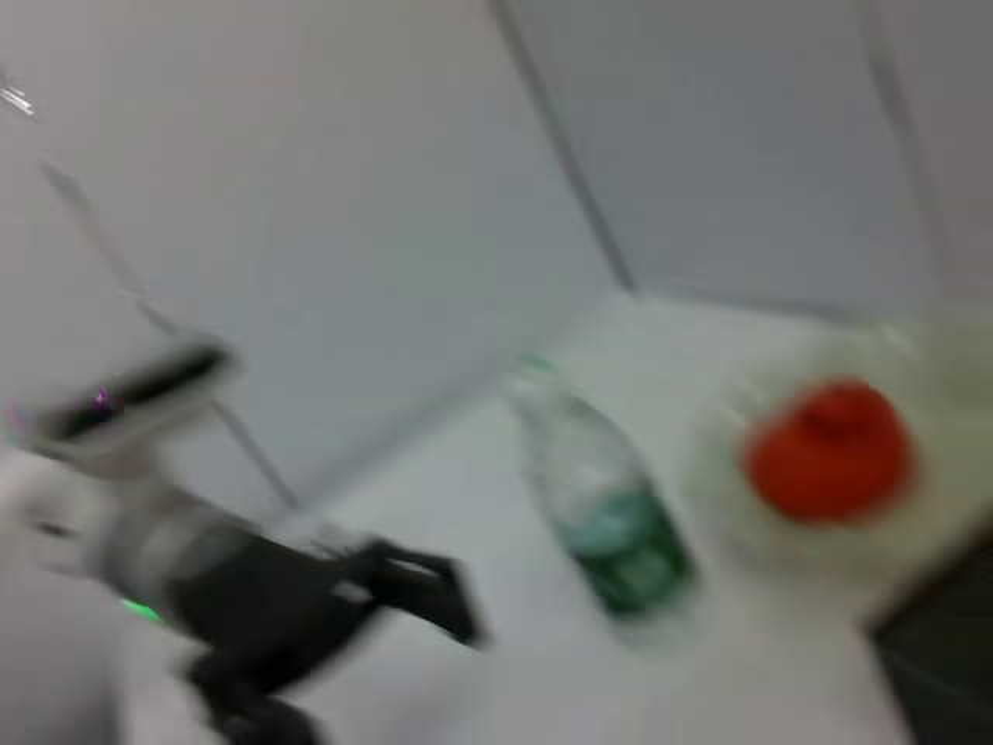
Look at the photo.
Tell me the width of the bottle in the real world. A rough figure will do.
57 millimeters
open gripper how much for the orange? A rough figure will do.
88 millimeters
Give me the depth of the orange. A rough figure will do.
510 millimeters
